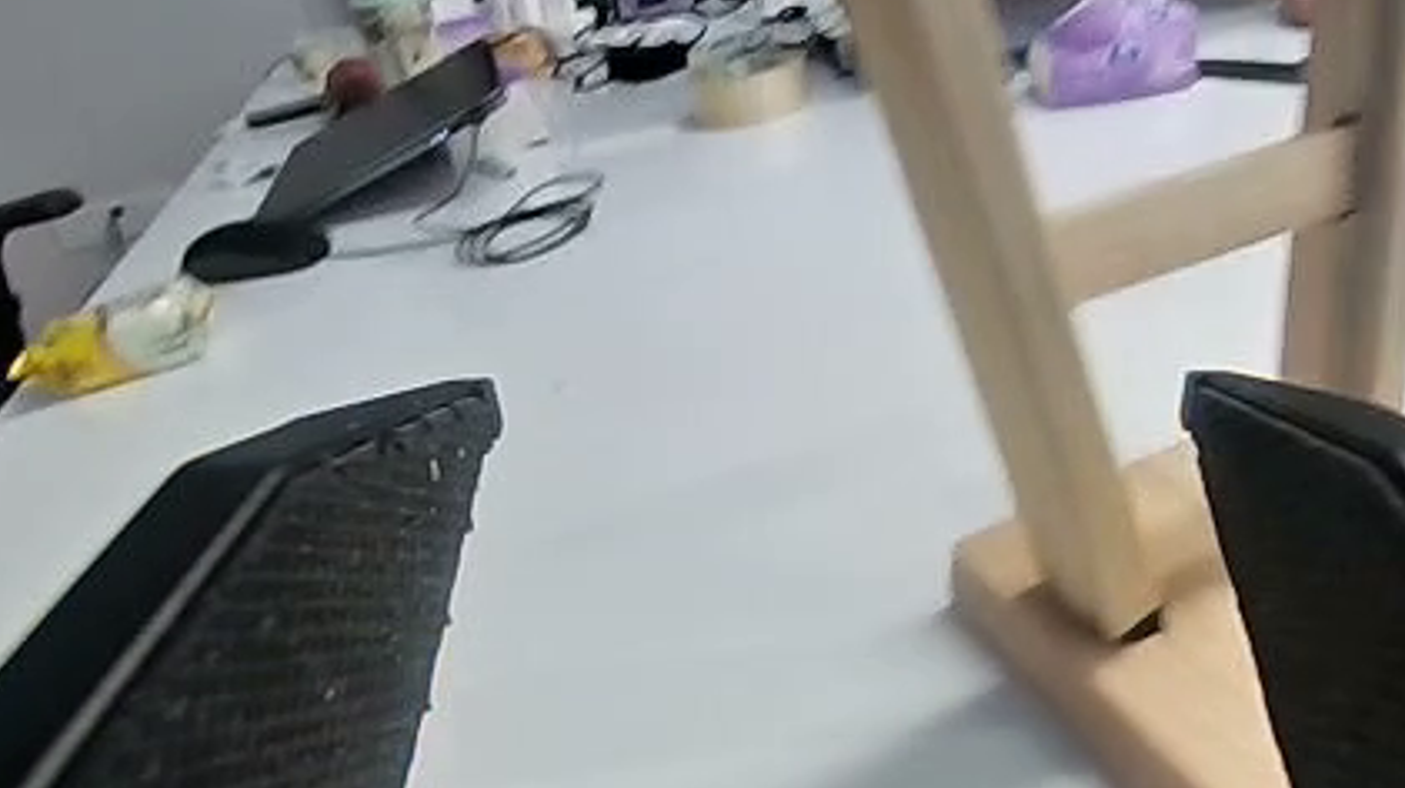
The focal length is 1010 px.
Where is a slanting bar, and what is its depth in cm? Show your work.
Pixel: (1223, 208)
Edges: (1195, 174), (1222, 256)
Apparent span = √((1222 − 1195)² + (256 − 174)²) = 86 px
Real span ≈ 2.5 cm
Distance from the camera = focal length × real span / apparent span = 1010 × 2.5 / 86 = 29.4 cm
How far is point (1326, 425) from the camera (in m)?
0.077
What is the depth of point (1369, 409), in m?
0.082
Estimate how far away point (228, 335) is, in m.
0.645
